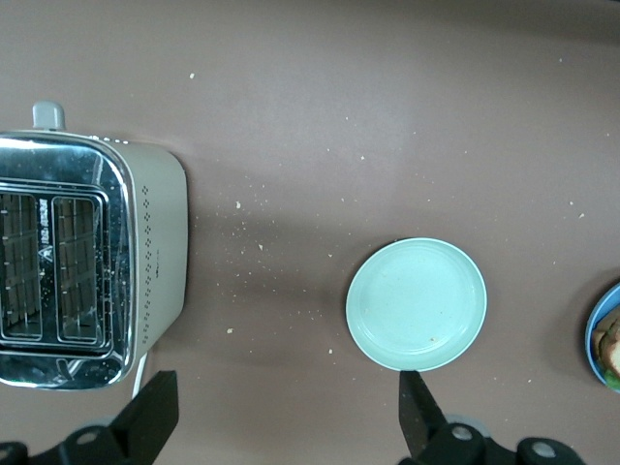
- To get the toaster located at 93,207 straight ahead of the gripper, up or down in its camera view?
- up
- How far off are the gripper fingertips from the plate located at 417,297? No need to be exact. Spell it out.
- four hundred eleven millimetres
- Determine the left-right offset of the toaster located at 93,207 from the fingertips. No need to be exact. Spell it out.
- left one hundred eighty-seven millimetres
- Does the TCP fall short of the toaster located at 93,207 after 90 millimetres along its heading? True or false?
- true
